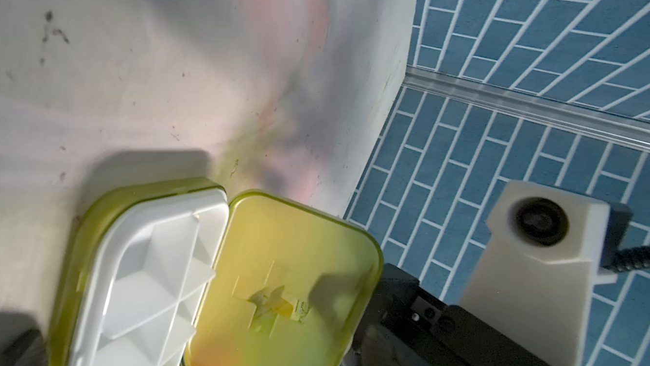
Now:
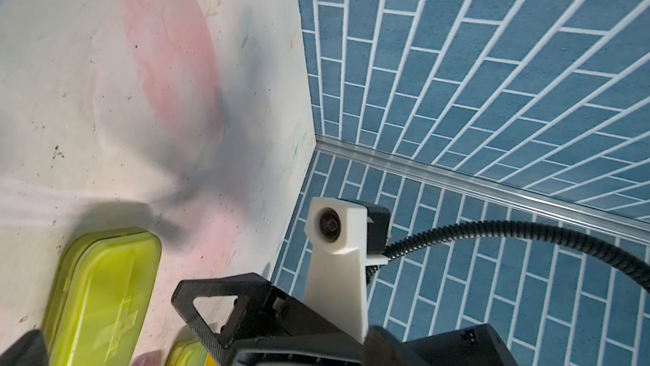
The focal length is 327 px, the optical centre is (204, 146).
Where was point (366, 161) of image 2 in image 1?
[469, 98]
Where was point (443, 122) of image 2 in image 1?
[617, 40]
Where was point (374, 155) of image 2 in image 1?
[481, 91]
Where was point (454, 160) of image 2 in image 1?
[610, 97]
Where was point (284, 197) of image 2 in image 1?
[365, 140]
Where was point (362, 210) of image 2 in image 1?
moved
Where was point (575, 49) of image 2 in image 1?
out of view
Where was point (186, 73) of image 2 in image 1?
out of view
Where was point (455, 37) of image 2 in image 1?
out of view
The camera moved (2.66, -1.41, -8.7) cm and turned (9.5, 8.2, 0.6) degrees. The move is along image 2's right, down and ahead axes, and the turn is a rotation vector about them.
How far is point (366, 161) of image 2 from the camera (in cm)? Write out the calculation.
In image 1: (469, 98)
Lens distortion: small
Without the rotation = (469, 98) rotated by (-9.5, -8.2, -0.6) degrees = (397, 152)
Disparity in x = 397 − 366 = 31 px
Pixels from centre = 397 − 204 = 193 px
Depth = (focal length × move right − pixels from centre × move ahead) / disparity = (327 × 2.66 − 193 × (-8.7)) / 31 = (869.82 − (-1679.1)) / 31 = 2548.92 / 31 = 82.2 cm
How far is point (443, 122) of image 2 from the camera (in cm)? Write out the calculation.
In image 1: (617, 40)
Lens distortion: small
Without the rotation = (617, 40) rotated by (-9.5, -8.2, -0.6) degrees = (502, 105)
Disparity in x = 502 − 443 = 59 px
Pixels from centre = 502 − 204 = 298 px
Depth = (focal length × move right − pixels from centre × move ahead) / disparity = (327 × 2.66 − 298 × (-8.7)) / 59 = (869.82 − (-2592.6)) / 59 = 3462.42 / 59 = 58.7 cm
